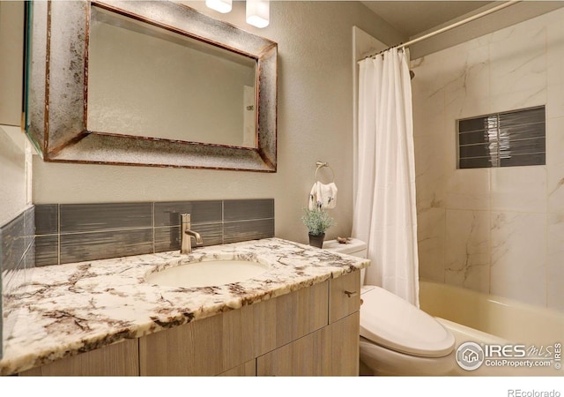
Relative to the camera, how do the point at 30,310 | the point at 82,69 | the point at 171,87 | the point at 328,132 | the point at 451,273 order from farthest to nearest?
the point at 451,273 → the point at 328,132 → the point at 171,87 → the point at 82,69 → the point at 30,310

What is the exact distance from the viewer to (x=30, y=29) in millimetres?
597

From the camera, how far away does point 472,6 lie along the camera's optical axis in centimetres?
207

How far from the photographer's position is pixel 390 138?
1712mm

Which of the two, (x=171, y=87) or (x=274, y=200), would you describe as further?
(x=274, y=200)

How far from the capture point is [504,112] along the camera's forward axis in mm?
1986

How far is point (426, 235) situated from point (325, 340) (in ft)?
6.23

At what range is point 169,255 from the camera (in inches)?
42.6

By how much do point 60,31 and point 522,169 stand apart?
2558 millimetres

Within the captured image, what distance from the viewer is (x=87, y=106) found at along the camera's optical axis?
0.98 meters

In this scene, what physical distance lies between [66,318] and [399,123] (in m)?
1.72

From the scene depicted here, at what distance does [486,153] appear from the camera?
6.84 feet

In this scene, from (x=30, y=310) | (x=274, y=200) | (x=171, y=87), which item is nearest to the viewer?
(x=30, y=310)

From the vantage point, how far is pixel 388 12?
2119 millimetres

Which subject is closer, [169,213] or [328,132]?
[169,213]

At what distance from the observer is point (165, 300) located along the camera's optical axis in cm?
65

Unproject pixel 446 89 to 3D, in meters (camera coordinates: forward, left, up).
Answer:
(2.26, -1.31, 0.87)

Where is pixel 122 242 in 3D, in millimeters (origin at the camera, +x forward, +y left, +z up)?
(1032, 580, -159)

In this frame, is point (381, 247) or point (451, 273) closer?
point (381, 247)

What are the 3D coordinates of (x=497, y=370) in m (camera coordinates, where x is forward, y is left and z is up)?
(1.14, -0.87, -0.69)

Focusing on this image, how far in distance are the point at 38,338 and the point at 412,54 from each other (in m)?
2.97

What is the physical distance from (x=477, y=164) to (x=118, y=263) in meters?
2.39

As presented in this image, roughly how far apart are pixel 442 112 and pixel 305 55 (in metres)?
1.34
